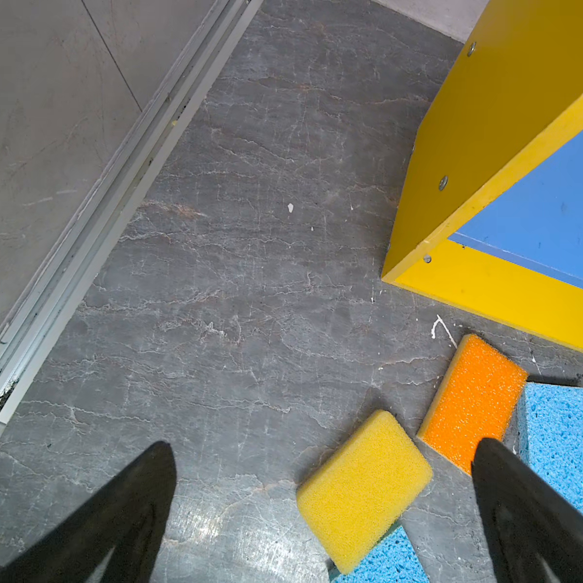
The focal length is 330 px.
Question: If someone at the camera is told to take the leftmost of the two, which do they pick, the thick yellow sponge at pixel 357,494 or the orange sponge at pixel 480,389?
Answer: The thick yellow sponge

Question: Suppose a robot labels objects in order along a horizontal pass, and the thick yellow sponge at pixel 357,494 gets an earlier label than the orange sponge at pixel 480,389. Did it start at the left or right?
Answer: Left

